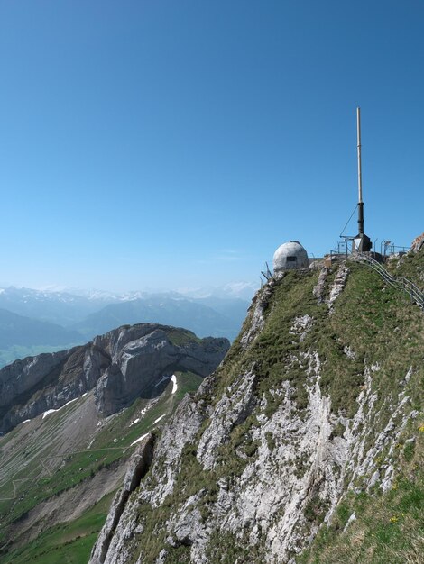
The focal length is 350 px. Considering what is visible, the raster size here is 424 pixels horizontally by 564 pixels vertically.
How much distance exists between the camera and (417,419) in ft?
53.7

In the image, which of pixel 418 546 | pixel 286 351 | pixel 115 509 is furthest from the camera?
pixel 115 509

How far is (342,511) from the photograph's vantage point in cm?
1623

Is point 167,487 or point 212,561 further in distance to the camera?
point 167,487

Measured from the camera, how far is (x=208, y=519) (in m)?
27.7

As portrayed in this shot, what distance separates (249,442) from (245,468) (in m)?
2.15

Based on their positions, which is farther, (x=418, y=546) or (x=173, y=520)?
(x=173, y=520)

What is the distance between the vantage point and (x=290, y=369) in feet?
107

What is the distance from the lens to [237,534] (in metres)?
25.6

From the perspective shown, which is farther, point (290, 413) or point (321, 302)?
point (321, 302)

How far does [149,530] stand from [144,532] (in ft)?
2.48

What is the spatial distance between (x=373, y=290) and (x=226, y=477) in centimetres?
2162

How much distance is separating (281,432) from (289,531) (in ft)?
24.1

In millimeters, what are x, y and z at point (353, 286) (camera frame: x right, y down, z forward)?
(14580, 512, 36531)

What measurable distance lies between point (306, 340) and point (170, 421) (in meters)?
19.7

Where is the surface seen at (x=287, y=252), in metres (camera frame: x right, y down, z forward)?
(12.49, -4.86, 58.66)

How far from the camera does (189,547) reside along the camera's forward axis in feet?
91.7

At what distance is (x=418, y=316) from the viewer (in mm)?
27062

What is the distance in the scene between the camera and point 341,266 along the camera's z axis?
41.9 m

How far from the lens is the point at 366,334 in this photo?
29141 millimetres

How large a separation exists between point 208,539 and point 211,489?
335 centimetres

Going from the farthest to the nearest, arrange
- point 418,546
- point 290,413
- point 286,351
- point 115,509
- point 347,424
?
point 115,509 > point 286,351 > point 290,413 > point 347,424 > point 418,546

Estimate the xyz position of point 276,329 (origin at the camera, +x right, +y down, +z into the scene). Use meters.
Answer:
(6.84, 5.02, 37.53)
